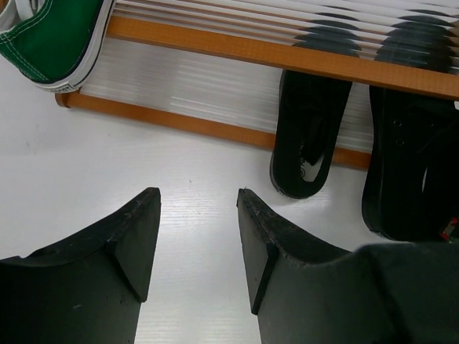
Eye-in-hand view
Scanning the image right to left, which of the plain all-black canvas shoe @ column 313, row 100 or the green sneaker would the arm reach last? the green sneaker
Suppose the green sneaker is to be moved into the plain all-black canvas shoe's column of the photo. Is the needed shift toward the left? no
